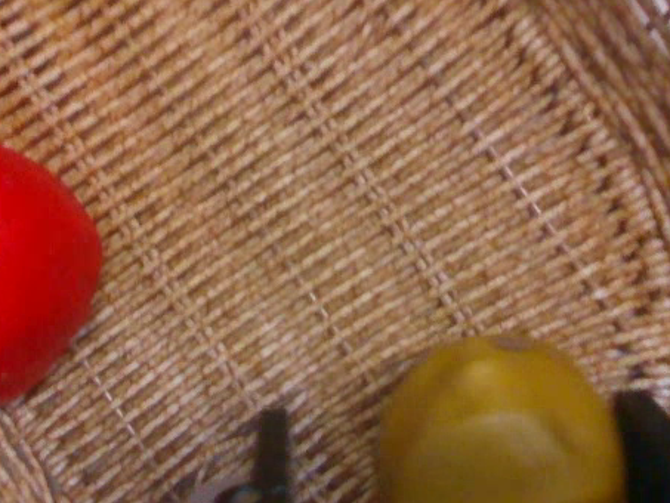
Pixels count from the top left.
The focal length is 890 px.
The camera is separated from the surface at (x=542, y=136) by 0.216 metres.
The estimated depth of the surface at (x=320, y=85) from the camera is 0.220 metres.
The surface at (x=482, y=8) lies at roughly 0.215 metres from the camera.
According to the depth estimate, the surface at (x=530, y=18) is 0.213 metres from the camera.
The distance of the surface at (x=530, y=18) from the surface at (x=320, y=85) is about 0.051 metres.
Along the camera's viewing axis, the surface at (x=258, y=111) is 0.222 metres out.
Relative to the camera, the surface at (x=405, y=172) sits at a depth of 0.220 metres.
